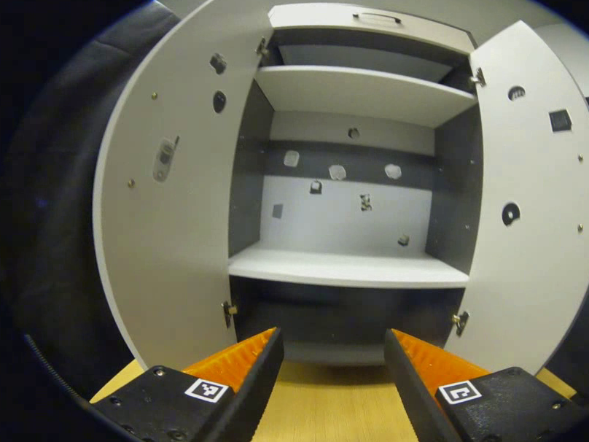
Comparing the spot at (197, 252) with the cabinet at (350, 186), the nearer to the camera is the spot at (197, 252).
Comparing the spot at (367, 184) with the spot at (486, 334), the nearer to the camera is the spot at (486, 334).
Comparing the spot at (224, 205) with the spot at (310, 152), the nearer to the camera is the spot at (224, 205).
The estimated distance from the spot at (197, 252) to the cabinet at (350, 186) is 44.4 centimeters.
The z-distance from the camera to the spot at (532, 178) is 18.6 centimeters.
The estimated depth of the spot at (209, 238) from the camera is 33.3 centimeters.
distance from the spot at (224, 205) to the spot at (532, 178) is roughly 47.4 centimeters
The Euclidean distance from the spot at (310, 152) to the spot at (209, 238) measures 40.2 centimeters.
